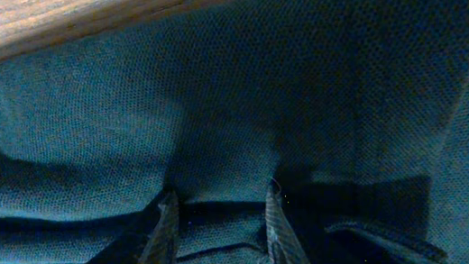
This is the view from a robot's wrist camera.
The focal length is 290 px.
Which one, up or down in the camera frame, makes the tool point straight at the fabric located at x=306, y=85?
Up.
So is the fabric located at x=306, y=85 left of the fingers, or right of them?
Right.
